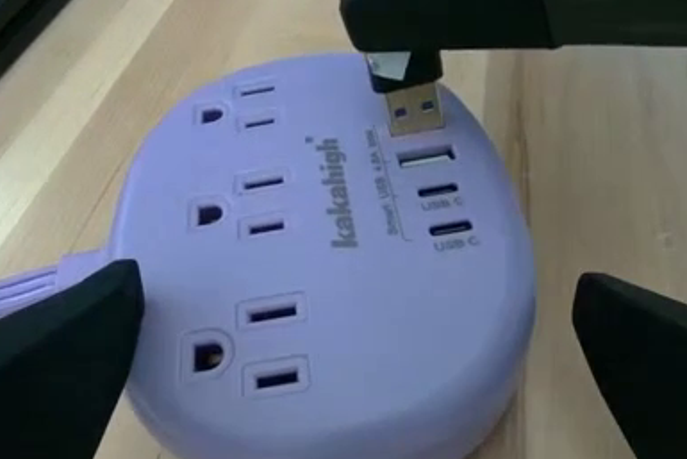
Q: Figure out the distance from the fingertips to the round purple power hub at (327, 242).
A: Approximately 13 mm.
